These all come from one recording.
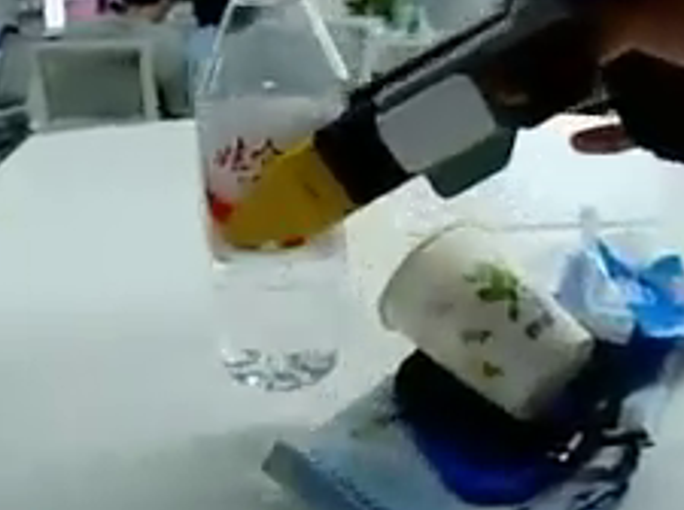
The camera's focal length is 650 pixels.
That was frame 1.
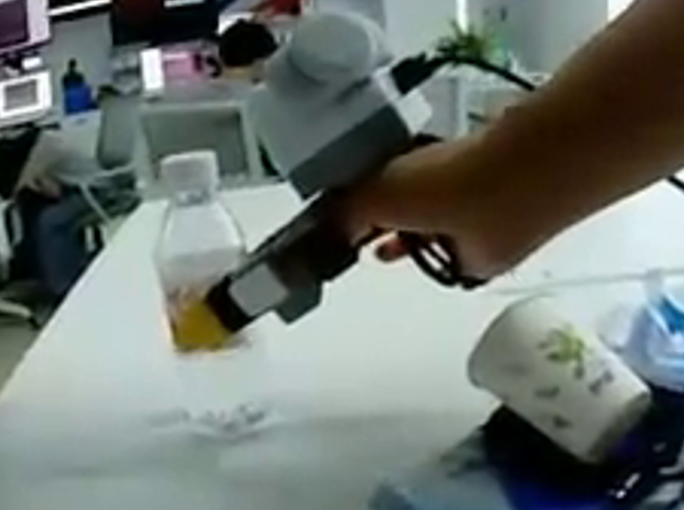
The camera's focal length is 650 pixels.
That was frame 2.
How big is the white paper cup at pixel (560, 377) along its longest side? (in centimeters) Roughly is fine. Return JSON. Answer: {"answer_cm": 9}
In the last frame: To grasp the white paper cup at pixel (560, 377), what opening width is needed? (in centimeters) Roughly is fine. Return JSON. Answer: {"answer_cm": 6}
